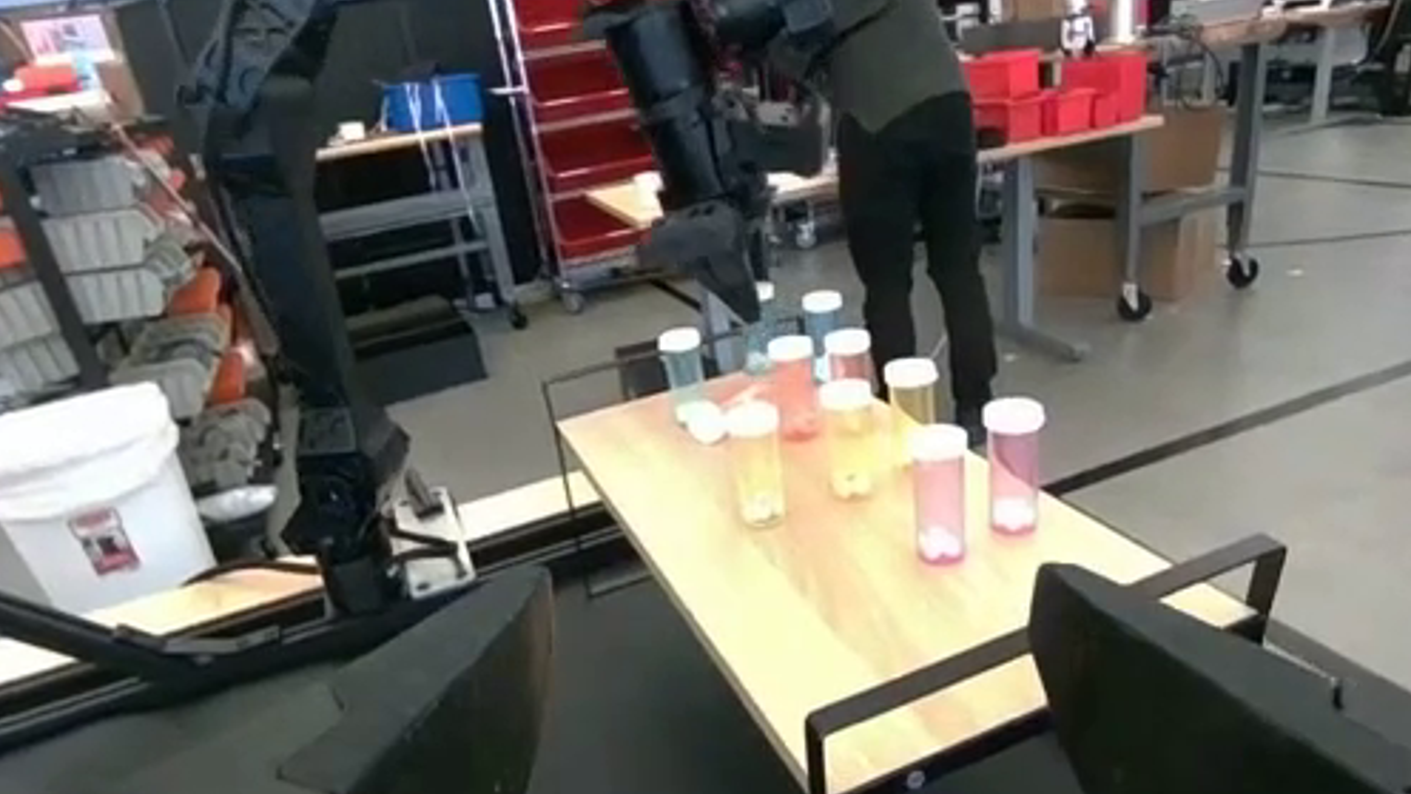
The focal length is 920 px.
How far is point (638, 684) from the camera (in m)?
0.605
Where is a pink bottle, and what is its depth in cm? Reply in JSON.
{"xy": [1011, 414], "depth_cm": 42.2}
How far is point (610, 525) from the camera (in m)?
0.767
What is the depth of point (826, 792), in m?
0.309
